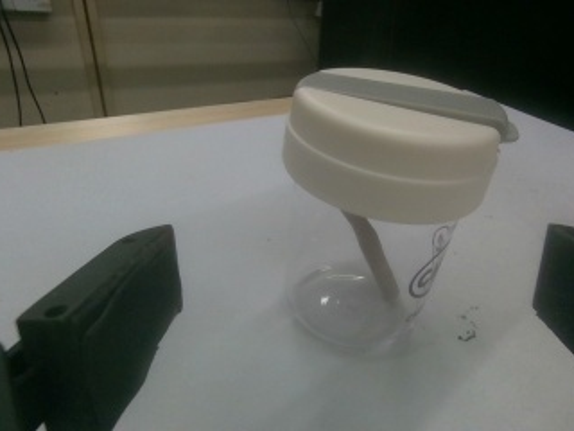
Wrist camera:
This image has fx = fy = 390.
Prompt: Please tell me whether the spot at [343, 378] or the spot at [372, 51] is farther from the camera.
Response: The spot at [372, 51].

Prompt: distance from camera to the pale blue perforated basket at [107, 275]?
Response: Not in this picture.

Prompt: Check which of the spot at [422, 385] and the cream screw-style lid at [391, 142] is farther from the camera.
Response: The spot at [422, 385].

